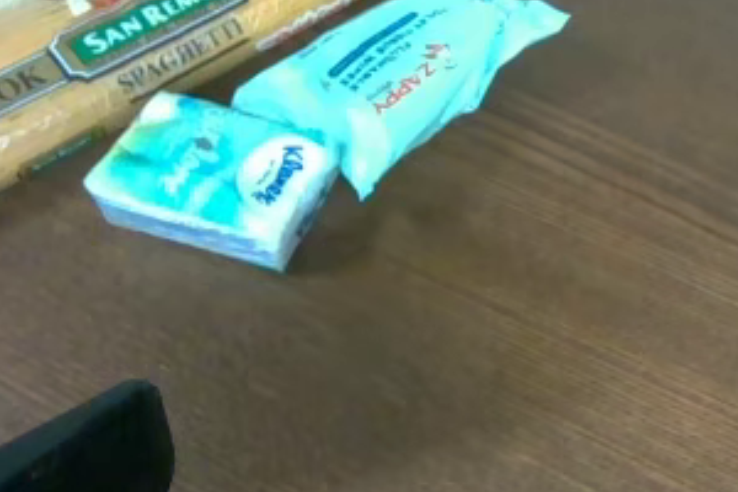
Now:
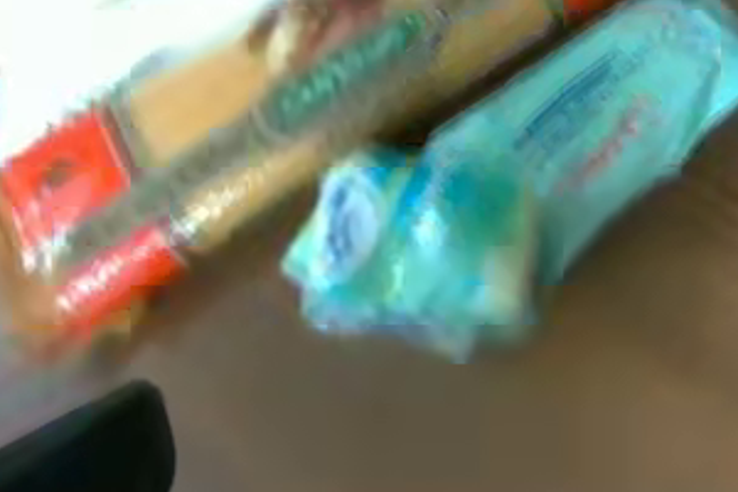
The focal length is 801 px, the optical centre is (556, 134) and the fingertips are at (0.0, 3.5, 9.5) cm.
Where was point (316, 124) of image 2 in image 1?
[123, 60]
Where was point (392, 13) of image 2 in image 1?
out of view
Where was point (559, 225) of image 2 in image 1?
[368, 146]
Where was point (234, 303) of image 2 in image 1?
[20, 239]
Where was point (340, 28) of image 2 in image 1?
out of view
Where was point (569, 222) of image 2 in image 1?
[377, 144]
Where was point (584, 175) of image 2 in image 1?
[389, 107]
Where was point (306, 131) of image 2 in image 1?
[112, 67]
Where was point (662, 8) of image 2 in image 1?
out of view
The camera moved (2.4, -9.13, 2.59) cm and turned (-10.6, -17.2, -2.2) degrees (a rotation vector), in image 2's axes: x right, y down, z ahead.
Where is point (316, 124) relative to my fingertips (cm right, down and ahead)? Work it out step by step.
Match in image 1: (123, 60)
Lens distortion: small
Without the rotation = (123, 60) rotated by (10.6, 17.2, 2.2) degrees = (394, -90)
Disparity in y = -90 - 124 = -214 px
Pixels from centre = -90 - 134 = -224 px
Depth = (focal length × move down - pixels from centre × move ahead) / disparity = (801 × (-9.13) - (-224) × 2.59) / (-214) = (-7313.13 - (-580.16)) / (-214) = -6732.97 / (-214) = 31.5 cm
Right of the camera = (x - centre x) × depth / focal length = (316 - 556) × 31.5 / 801 = -9.4 cm
Down from the camera = (y - centre y) × depth / focal length = (124 - 134) × 31.5 / 801 = -0.4 cm
From the fingertips = (right, down, depth) - fingertips = (-9.4, -0.4, 31.5) - (0.0, 3.5, 9.5) = (-9.4, -3.9, 22.0) cm
Between the fingers? no
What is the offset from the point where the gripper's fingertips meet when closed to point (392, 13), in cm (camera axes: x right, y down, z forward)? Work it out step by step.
Match in image 1: out of view, so can't triangulate
Depth by eye ≈ 33.1 cm
Right of the camera = (x - centre x) × depth / focal length = (392 - 556) × 33.1 / 801 = -6.8 cm
Down from the camera = (y - centre y) × depth / focal length = (13 - 134) × 33.1 / 801 = -5.0 cm
From the fingertips = (right, down, depth) - fingertips = (-6.8, -5.0, 33.1) - (0.0, 3.5, 9.5) = (-6.8, -8.5, 23.6) cm
Between the fingers? no
